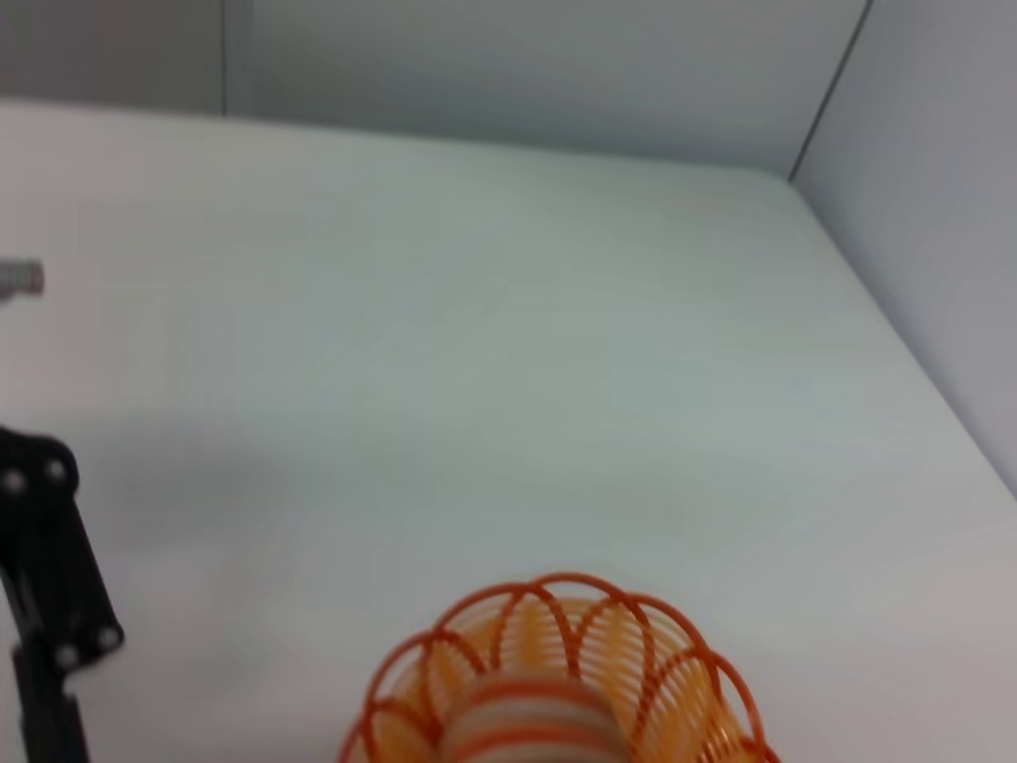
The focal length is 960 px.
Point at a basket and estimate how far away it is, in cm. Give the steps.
Position in the image: (684, 706)
Edges: (378, 668), (733, 668)
Span in pixels = 733 - 378 = 355 px
Actual span: about 13.5 cm
Distance = focal length * actual span / span in pixels = 960 * 13.5 / 355 = 36.5 cm
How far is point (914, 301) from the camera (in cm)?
56.2
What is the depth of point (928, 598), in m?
0.421
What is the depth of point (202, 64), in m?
0.750
